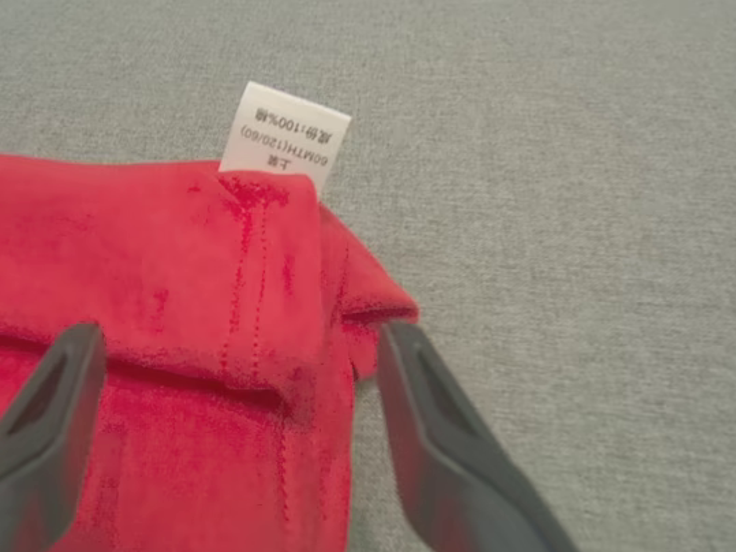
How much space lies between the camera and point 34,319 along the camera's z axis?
0.13 m

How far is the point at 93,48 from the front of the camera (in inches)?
10.97

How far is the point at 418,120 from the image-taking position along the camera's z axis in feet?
0.82

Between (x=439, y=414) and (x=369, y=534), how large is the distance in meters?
0.07

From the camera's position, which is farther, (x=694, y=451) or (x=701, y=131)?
(x=701, y=131)

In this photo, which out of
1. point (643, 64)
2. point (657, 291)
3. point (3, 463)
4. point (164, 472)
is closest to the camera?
point (3, 463)

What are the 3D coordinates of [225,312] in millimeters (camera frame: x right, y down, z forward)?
(-28, 7, 131)

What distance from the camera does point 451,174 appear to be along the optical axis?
0.754 feet

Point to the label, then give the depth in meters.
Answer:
(284, 130), 0.156 meters

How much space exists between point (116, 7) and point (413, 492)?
299mm

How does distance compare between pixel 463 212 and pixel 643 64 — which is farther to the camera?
pixel 643 64

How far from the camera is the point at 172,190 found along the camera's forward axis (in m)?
0.15

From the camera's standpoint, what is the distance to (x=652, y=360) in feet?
0.61

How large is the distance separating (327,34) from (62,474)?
25.3 cm

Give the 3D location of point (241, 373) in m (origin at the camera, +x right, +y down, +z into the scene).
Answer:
(-0.024, 0.018, 0.124)

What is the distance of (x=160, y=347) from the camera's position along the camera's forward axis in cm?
12.5

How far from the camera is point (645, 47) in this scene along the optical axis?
302 millimetres

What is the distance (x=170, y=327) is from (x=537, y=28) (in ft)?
0.80
